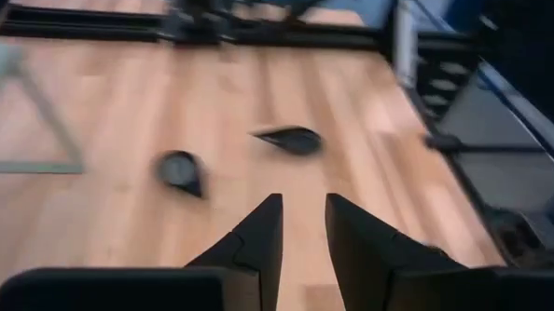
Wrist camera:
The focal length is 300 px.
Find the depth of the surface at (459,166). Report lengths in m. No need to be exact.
Estimated at 0.42 m.
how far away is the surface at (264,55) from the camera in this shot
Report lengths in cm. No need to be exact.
Depth: 56 cm.
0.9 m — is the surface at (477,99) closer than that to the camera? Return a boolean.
false
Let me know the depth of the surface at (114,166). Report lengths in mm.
Its depth is about 361 mm.
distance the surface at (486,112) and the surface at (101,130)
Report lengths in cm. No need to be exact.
Roughly 229 cm.
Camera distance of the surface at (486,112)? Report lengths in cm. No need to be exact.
It's roughly 199 cm from the lens.
